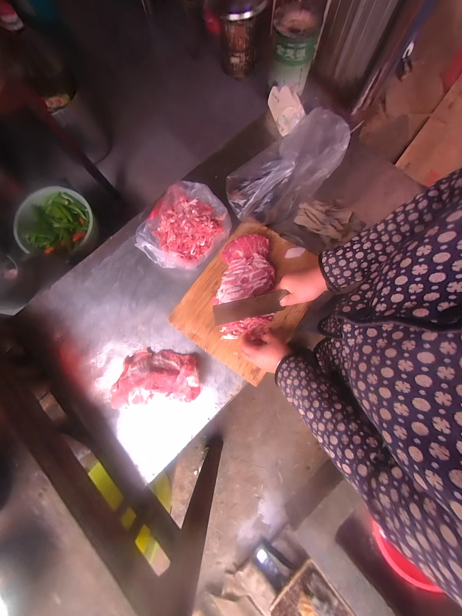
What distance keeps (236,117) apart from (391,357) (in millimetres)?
1967

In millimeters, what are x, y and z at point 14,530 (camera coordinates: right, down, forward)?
(-394, 405, 372)

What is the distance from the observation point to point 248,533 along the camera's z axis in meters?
1.027

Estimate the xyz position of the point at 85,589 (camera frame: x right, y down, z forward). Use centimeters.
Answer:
(-25.7, 49.9, 36.3)

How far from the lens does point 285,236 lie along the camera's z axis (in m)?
0.611

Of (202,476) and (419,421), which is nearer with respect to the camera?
(419,421)

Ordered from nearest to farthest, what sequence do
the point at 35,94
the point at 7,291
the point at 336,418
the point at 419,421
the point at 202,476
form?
the point at 419,421 → the point at 336,418 → the point at 7,291 → the point at 202,476 → the point at 35,94

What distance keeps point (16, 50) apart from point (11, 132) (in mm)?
405

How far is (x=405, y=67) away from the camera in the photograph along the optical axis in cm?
132.4

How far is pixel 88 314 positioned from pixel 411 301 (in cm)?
70.4

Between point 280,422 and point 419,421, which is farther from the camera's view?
point 280,422

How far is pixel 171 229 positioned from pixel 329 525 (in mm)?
1386

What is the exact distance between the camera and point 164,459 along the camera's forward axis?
51.2cm

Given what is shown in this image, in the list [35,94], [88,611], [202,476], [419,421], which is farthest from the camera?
[35,94]

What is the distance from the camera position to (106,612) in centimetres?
36.2

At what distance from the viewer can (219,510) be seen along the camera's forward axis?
1055mm

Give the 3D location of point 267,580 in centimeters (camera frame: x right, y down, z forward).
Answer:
(17.2, 128.6, 96.5)

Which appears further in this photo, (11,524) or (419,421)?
(11,524)

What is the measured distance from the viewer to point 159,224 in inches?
24.23

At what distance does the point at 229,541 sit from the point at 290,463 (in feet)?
1.588

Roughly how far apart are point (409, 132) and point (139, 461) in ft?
7.410

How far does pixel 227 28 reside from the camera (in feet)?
4.070

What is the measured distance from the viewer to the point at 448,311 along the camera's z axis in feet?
0.577
